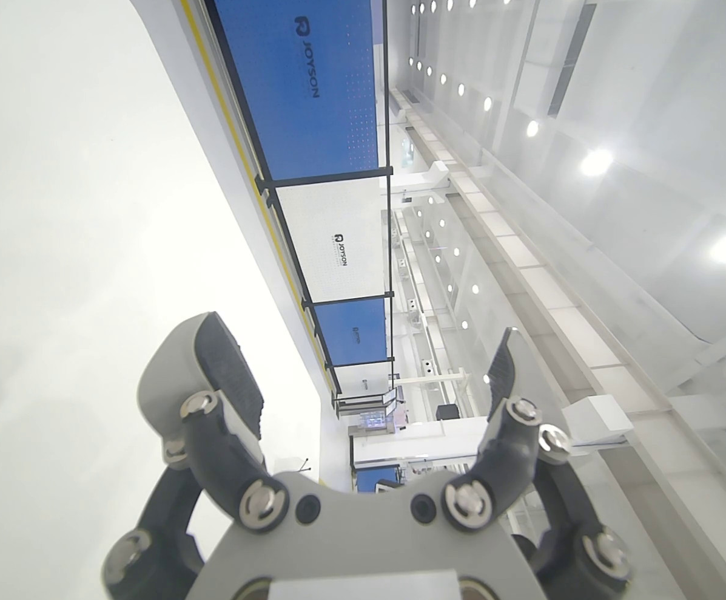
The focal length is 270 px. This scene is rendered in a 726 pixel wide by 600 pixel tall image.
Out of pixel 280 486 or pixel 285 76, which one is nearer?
pixel 280 486

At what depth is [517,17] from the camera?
12.643 feet

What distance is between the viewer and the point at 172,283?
0.274m

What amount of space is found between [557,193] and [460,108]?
3094 mm

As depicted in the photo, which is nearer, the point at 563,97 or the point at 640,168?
the point at 640,168

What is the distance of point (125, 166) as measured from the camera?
225mm

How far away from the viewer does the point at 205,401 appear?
0.078 meters

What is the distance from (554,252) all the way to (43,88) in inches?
203.60

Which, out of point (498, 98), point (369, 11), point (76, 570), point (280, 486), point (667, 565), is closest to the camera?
point (280, 486)

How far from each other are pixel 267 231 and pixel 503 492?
7.924 ft

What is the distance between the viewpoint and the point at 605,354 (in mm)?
3481

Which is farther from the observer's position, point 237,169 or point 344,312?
point 344,312

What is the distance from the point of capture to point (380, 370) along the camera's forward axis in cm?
321.4

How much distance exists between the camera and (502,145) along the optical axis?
4701 millimetres

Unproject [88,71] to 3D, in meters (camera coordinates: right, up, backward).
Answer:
(-0.200, 0.166, -0.199)

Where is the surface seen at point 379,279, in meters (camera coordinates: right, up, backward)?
(0.145, 0.171, -2.377)

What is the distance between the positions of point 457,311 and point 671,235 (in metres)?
3.335

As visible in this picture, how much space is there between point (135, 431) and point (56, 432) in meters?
0.064

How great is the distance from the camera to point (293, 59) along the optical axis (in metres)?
1.222

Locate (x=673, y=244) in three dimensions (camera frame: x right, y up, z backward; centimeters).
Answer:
(306.7, 54.7, -269.5)

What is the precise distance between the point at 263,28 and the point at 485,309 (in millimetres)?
5005

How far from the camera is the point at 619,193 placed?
3.076 m

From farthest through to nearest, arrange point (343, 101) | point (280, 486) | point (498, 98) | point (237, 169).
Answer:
point (498, 98) > point (237, 169) > point (343, 101) > point (280, 486)
